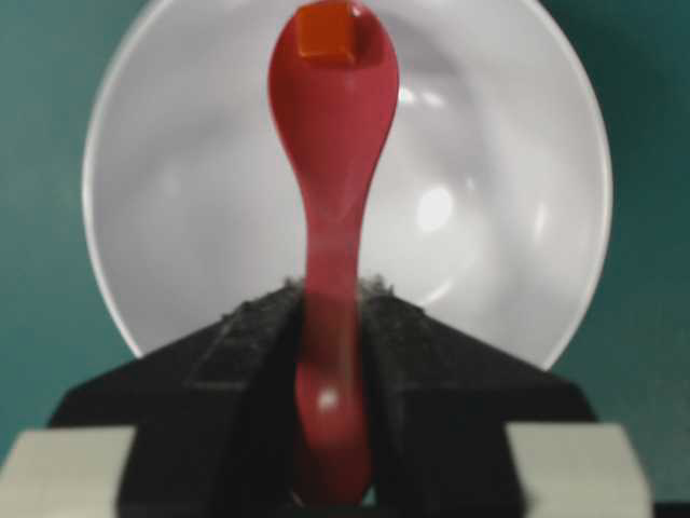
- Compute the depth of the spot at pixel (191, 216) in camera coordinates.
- 9.7 inches.
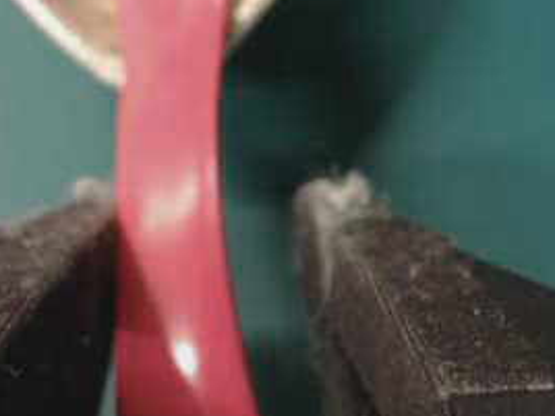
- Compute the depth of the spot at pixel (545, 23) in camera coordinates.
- 8.2 inches.
